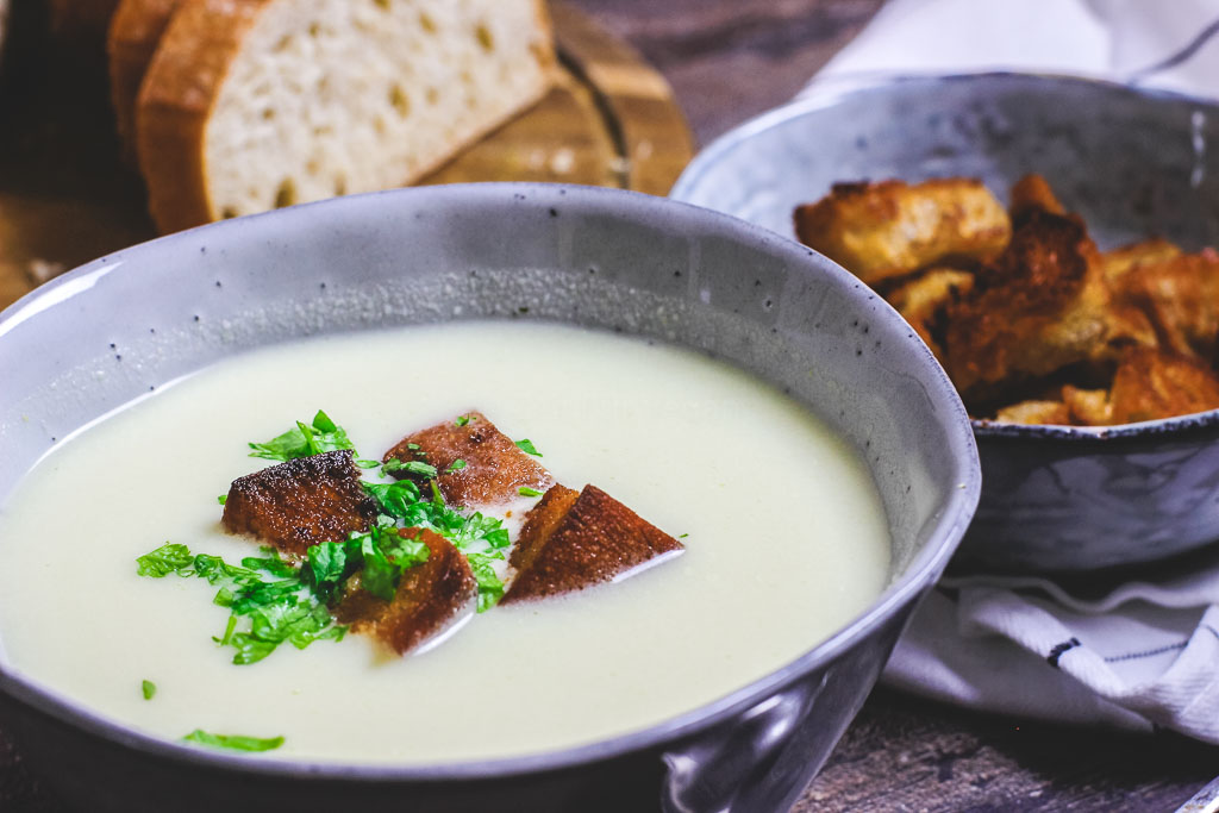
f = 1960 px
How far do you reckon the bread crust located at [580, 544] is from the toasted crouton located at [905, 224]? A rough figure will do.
14 cm
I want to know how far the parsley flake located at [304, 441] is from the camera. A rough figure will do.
33 cm
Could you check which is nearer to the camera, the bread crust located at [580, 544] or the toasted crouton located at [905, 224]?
The bread crust
